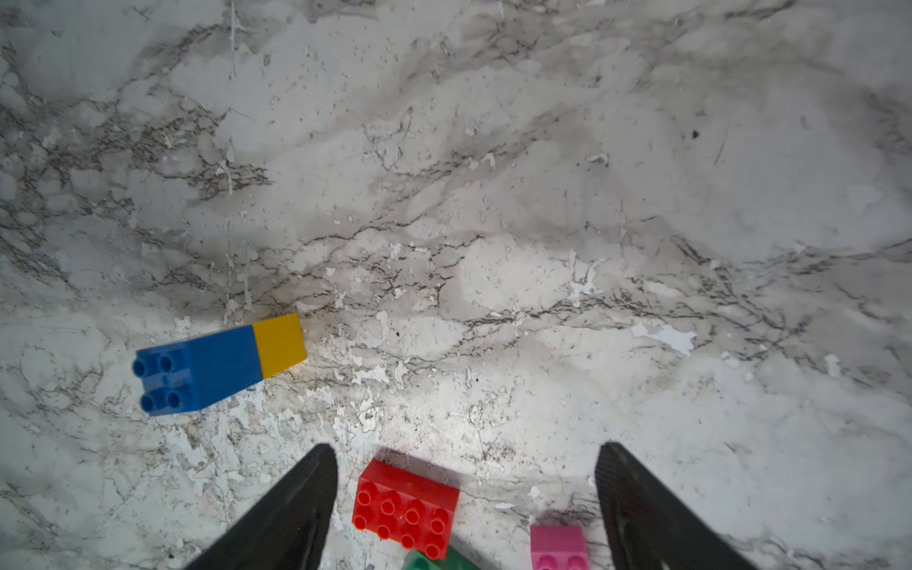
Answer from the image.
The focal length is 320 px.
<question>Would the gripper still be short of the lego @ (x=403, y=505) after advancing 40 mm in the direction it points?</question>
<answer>yes</answer>
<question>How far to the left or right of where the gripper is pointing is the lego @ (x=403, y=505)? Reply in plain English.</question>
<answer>Roughly 35 mm to the left for the lego @ (x=403, y=505).</answer>
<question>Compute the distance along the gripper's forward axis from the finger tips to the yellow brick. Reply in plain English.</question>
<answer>The yellow brick is 106 mm ahead.</answer>
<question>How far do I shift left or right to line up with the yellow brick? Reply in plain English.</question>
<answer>Looks like 116 mm to the left.</answer>
